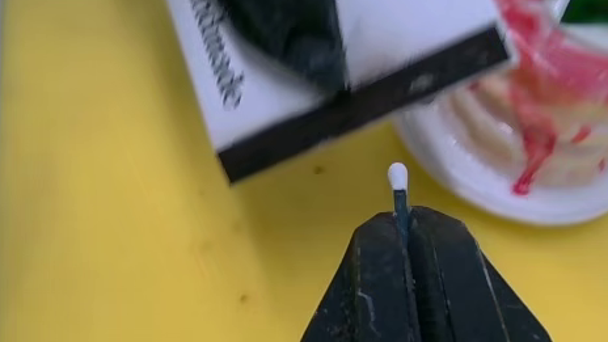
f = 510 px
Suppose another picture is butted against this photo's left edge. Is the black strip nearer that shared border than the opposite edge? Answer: No
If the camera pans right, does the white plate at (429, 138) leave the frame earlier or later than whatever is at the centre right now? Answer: Later
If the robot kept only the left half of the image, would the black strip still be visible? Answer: No
